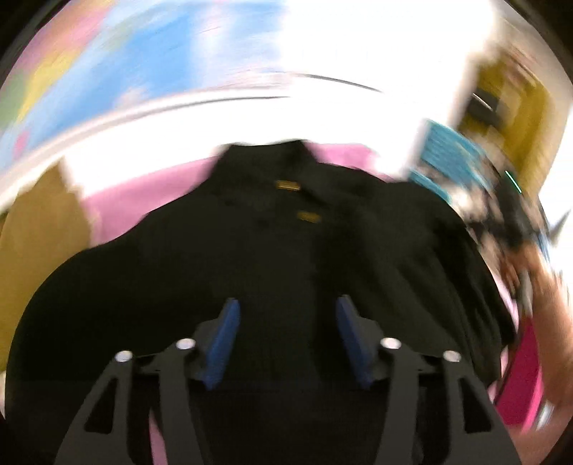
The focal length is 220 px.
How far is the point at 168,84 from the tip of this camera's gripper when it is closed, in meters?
0.299

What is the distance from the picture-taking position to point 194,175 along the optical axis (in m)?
0.314

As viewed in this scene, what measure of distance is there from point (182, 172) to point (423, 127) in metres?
0.837

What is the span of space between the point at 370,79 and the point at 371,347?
537mm

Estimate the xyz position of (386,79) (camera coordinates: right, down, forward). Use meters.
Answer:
(0.250, -0.415, 0.384)

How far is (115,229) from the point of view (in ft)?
0.877

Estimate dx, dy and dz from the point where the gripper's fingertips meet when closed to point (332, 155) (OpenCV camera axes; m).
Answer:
(0.108, -0.245, 0.338)

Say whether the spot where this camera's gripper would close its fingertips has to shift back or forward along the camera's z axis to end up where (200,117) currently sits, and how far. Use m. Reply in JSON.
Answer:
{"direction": "forward", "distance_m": 0.135}

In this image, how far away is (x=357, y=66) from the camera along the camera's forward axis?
32.2cm

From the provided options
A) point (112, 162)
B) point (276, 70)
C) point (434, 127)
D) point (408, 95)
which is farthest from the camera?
point (434, 127)

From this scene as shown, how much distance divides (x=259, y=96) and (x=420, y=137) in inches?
27.65

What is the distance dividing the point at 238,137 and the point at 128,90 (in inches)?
8.00

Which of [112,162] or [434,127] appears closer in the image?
[112,162]

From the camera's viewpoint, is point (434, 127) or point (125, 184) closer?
point (125, 184)

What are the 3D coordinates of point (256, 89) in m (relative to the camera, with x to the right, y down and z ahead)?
(-0.046, -0.248, 0.278)

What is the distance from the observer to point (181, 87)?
212 mm

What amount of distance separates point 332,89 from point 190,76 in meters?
0.278

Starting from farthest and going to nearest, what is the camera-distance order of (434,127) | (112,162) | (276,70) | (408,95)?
1. (434,127)
2. (408,95)
3. (276,70)
4. (112,162)

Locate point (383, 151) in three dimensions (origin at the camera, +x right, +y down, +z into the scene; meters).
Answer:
(0.320, -0.311, 0.618)

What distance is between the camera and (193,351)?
6.6 cm

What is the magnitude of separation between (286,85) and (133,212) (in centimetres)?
32.4

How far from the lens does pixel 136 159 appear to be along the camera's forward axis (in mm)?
248

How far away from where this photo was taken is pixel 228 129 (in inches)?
12.20

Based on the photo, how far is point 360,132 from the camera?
49.3cm

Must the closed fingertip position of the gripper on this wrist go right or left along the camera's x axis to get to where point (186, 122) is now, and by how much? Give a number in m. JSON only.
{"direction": "left", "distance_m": 0.144}

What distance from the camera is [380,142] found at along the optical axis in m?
0.577

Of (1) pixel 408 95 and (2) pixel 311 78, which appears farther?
(1) pixel 408 95
